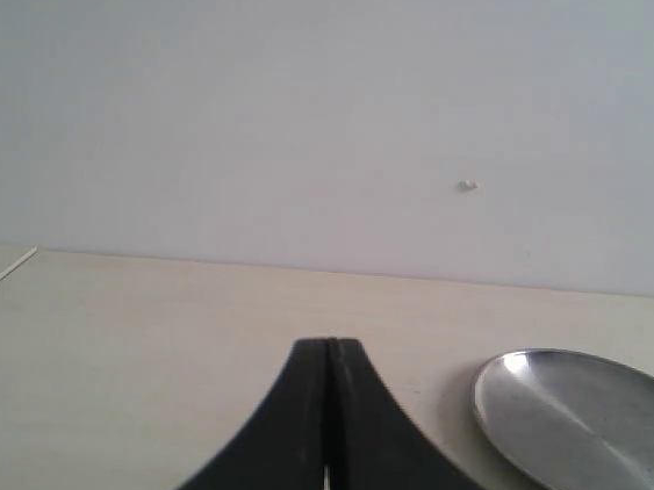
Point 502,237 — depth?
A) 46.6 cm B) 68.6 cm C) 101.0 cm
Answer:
B
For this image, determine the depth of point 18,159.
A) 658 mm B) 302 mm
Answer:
A
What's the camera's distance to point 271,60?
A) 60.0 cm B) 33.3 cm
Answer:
A
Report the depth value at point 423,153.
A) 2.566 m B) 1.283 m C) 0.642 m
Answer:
C
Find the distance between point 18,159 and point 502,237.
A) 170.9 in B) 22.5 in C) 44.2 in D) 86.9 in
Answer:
B
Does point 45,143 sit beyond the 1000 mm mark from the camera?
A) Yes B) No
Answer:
B
